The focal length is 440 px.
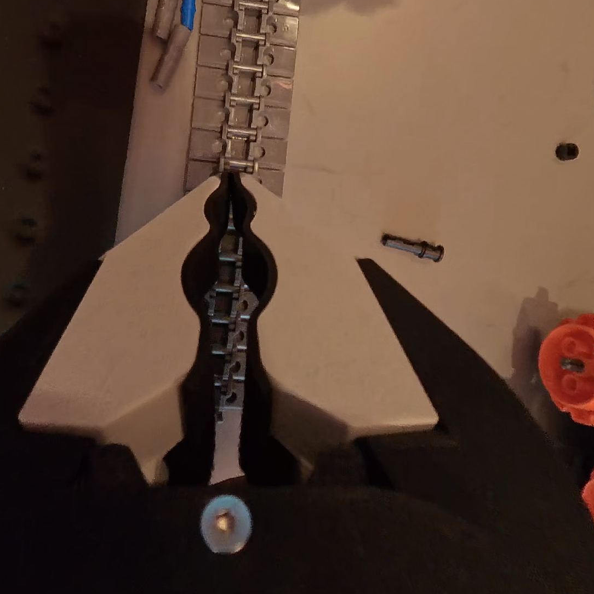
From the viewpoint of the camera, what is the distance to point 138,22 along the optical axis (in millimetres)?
138

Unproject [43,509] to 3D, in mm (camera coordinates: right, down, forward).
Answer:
(-29, 23, 52)

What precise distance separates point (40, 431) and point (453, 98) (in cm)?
19.0

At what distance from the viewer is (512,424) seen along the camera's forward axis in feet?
0.242

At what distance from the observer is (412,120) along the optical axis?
0.597 feet

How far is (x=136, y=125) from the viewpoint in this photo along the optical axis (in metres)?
0.153

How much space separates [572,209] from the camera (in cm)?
20.9

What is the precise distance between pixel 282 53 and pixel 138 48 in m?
0.056

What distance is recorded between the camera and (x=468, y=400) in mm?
76

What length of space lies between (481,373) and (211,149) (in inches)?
4.91

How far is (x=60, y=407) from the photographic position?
0.213ft

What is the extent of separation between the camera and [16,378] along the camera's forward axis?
0.067m

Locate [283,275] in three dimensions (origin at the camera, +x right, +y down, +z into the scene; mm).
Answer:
(-4, -6, 93)

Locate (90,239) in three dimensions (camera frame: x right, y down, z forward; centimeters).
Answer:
(-7.3, -2.1, 14.3)

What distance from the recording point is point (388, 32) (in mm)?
172
